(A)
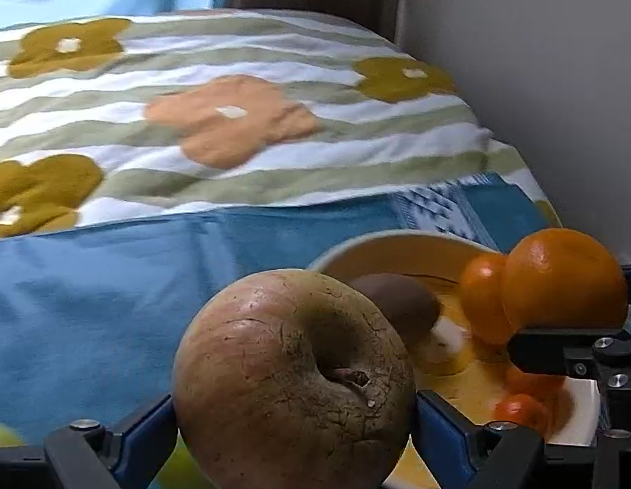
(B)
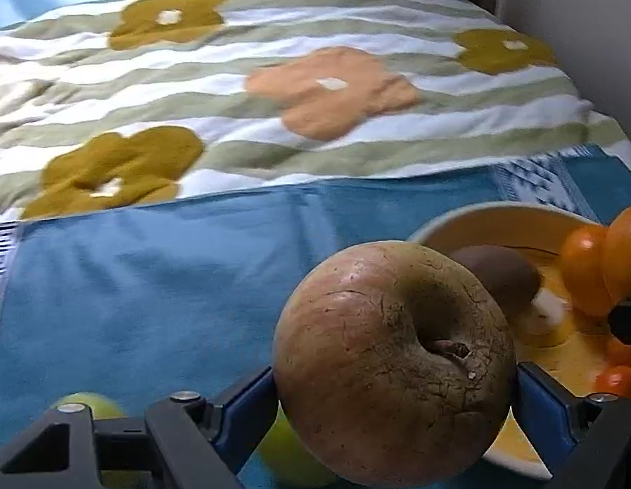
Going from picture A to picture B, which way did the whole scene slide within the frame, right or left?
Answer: right
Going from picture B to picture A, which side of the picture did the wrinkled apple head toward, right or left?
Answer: left
